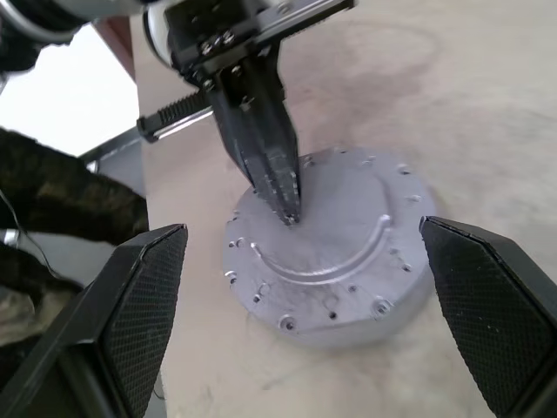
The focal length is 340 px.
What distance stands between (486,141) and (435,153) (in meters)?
0.03

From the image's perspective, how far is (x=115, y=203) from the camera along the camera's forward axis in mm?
734

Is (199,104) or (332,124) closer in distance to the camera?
(199,104)

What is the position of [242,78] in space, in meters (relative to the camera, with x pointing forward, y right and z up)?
(0.152, -0.013, 0.058)

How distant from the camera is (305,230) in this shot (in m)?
0.15

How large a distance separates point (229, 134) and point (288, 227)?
49mm

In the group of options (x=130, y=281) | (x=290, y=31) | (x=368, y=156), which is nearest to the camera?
(x=130, y=281)

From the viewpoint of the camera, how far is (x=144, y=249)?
0.07 metres

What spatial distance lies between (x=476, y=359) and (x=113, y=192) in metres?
0.77

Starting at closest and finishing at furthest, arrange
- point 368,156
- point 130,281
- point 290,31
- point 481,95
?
1. point 130,281
2. point 290,31
3. point 368,156
4. point 481,95

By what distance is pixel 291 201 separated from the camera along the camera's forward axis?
14.8 centimetres

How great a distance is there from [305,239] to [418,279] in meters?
0.05

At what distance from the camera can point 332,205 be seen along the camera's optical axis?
0.513 feet

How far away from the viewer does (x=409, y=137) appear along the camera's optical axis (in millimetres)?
210

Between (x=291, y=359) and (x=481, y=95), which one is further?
(x=481, y=95)

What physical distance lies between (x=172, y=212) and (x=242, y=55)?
0.14 meters

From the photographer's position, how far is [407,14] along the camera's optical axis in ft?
0.94

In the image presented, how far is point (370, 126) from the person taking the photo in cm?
22.7

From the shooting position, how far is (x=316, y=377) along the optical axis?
0.15 meters

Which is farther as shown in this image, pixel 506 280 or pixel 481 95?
pixel 481 95

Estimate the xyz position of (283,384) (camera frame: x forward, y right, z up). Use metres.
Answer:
(0.156, 0.005, -0.079)

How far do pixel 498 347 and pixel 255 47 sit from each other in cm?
13.0

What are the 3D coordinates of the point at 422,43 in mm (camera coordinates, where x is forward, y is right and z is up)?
(257, 113, 126)
